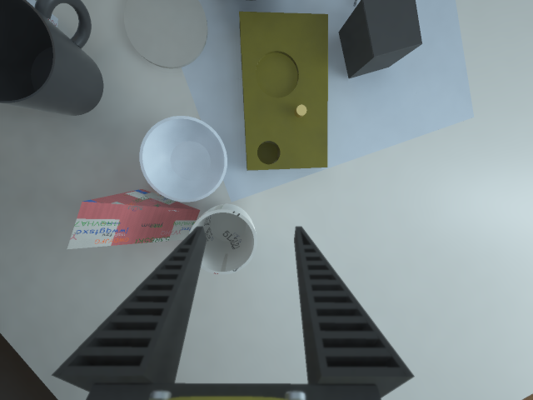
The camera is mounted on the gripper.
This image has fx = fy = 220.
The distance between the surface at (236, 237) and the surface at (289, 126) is 5.8 inches.
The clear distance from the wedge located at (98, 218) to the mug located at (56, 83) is 3.7 inches.
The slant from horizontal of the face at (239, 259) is 88 degrees.
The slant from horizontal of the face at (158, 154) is 52 degrees.
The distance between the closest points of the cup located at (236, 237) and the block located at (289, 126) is 1.7 inches.
